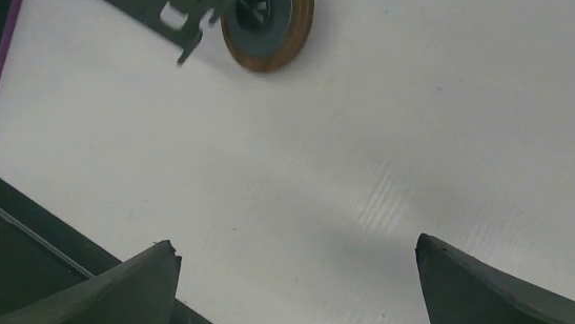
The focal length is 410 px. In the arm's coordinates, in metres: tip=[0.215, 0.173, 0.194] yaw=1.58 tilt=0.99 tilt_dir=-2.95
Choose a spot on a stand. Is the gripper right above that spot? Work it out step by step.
Stand: pixel (269, 4)
Spot straight below the gripper: (365, 237)
Error right in the image ≈ -0.058 m
Error up in the image ≈ 0.173 m
Image right, in the arm's axes = (cos(yaw), sin(yaw)) = (cos(1.58), sin(1.58)) = (-0.009, 1.000)
Image up, in the arm's axes = (-sin(yaw), cos(yaw)) = (-1.000, -0.009)
Move = error right × image right + error up × image up = -0.058 × (-0.009, 1.000) + 0.173 × (-1.000, -0.009) = (-0.172, -0.060) m
Target = tip + move = (0.215, 0.173) + (-0.172, -0.060) = (0.043, 0.113) m
Length of the move = √((-0.172)² + (-0.060)²) = 0.182 m
Lined up (within 0.02 m)? 0.182 ≥ 0.02, so no
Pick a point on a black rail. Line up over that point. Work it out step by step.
Black rail: pixel (59, 256)
Spot straight below the gripper: (365, 237)
Error right in the image ≈ -0.310 m
Error up in the image ≈ -0.019 m
Image right, in the arm's axes = (cos(yaw), sin(yaw)) = (cos(1.58), sin(1.58)) = (-0.009, 1.000)
Image up, in the arm's axes = (-sin(yaw), cos(yaw)) = (-1.000, -0.009)
Move = error right × image right + error up × image up = -0.310 × (-0.009, 1.000) + (-0.019) × (-1.000, -0.009) = (0.022, -0.310) m
Target = tip + move = (0.215, 0.173) + (0.022, -0.310) = (0.237, -0.137) m
Length of the move = √(0.022² + (-0.310)²) = 0.311 m
Lined up already (within 0.02 m)? 0.311 ≥ 0.02, so no
